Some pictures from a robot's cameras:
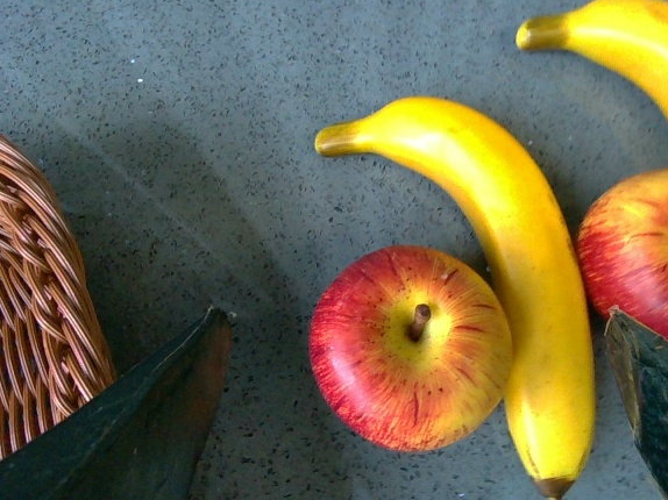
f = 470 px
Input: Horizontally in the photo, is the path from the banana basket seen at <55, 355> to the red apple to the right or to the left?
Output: Right.
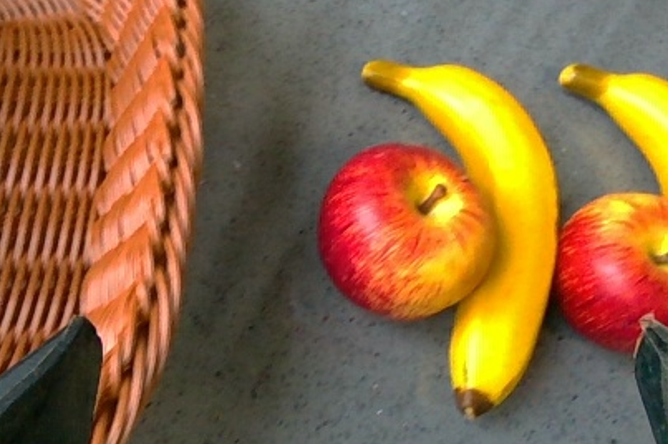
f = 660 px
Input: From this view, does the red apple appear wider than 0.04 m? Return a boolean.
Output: True
